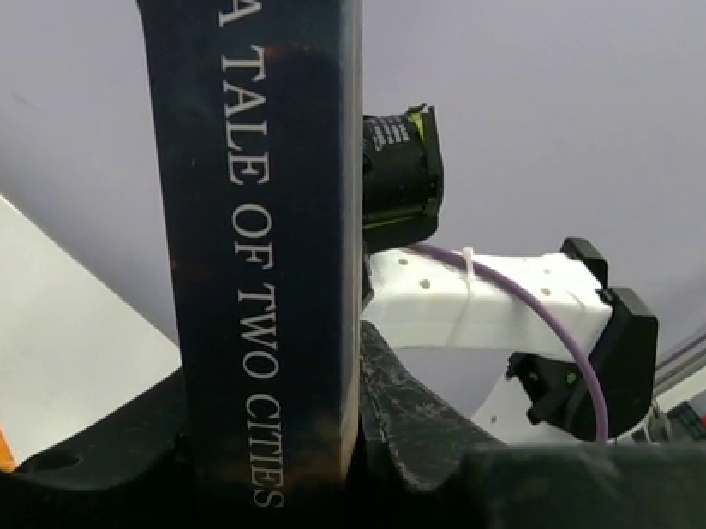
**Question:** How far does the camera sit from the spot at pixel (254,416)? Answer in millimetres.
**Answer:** 76 millimetres.

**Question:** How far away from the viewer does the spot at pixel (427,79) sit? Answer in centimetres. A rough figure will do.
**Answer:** 69 centimetres.

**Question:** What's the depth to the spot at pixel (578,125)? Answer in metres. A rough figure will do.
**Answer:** 0.72 metres.

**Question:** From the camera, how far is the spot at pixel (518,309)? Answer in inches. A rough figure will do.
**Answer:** 17 inches.

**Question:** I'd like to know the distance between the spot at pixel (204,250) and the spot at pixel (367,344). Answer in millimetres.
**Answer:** 60 millimetres.

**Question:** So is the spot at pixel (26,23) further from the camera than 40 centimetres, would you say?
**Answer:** Yes.

